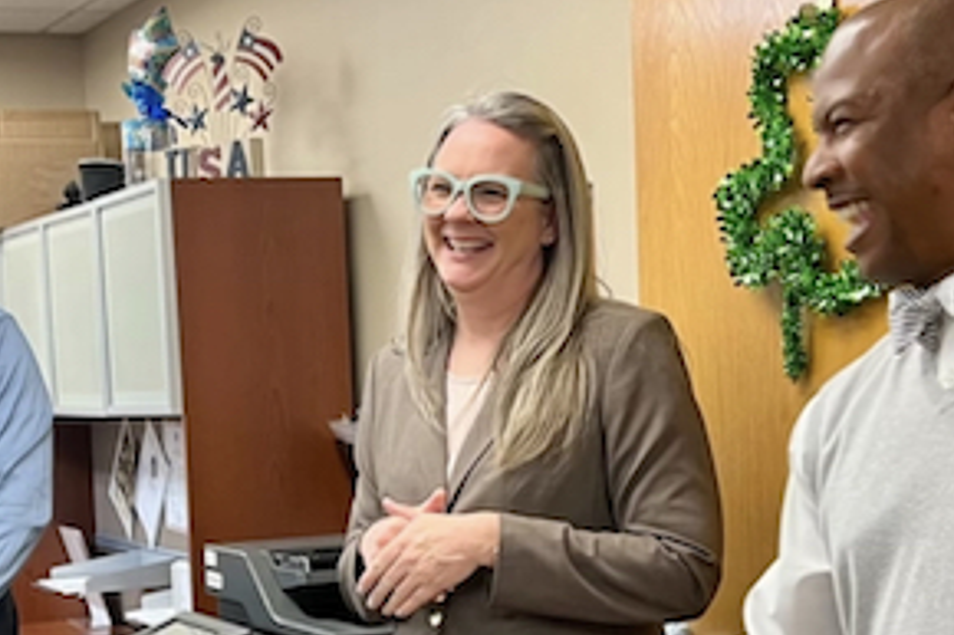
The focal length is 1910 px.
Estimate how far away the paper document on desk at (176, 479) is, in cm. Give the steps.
Edge pixels: (174, 420), (175, 534)
Actual size ≈ 30.2 cm
Size in the image = √((175 - 174)² + (534 - 420)²) = 114 px
Distance = focal length · actual size / size in the image = 1910 · 30.2 / 114 = 506.0 cm
